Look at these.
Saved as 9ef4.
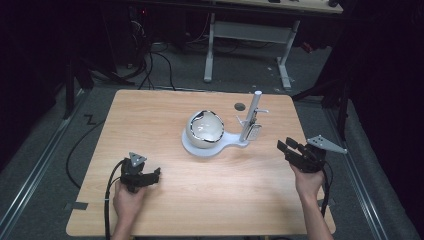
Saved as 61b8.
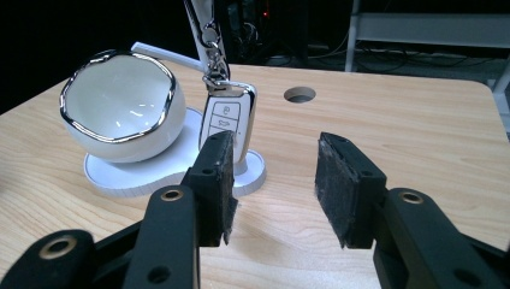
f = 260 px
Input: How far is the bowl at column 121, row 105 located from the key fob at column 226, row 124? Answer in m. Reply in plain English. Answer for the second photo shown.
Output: The estimated distance from the key fob at column 226, row 124 to the bowl at column 121, row 105 is 0.211 m.
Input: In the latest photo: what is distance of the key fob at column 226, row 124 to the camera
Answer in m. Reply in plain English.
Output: Relative to the camera, the key fob at column 226, row 124 sits at a depth of 0.198 m.
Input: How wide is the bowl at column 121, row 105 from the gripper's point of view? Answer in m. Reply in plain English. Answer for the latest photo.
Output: The width across the bowl at column 121, row 105 works out to 0.128 m.
